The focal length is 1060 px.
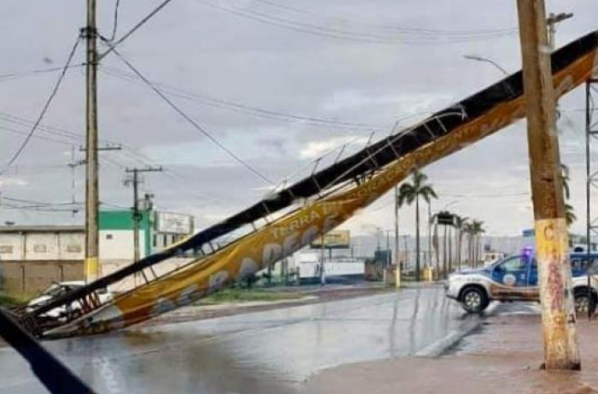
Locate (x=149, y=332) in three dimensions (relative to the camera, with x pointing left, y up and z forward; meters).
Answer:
(3.58, -3.24, 25.41)

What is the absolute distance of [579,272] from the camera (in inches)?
1239

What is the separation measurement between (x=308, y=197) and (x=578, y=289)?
39.8ft

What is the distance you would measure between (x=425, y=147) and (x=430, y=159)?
365 millimetres

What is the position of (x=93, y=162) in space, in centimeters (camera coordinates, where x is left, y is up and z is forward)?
(498, 83, 2563)

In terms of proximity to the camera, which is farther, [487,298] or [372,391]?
[487,298]

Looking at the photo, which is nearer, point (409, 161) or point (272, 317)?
point (409, 161)

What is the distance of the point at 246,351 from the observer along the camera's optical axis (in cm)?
1939

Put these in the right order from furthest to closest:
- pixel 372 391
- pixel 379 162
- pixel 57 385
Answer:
pixel 379 162 → pixel 372 391 → pixel 57 385

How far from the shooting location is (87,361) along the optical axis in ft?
55.5

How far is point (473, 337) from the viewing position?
72.7 feet

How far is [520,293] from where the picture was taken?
32.1 metres

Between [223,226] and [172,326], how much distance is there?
7.54m

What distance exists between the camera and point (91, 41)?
26667 millimetres

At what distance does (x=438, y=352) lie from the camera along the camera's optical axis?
60.2ft

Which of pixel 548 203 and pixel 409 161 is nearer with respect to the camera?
pixel 548 203

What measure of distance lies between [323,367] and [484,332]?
857cm

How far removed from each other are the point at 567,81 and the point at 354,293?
37469mm

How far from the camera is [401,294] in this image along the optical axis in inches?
2182

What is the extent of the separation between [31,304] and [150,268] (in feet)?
10.1

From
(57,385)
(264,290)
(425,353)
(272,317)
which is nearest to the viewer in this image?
(57,385)

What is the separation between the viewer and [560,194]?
13.6m

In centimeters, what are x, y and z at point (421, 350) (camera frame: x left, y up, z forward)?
(-220, -276, 1902)
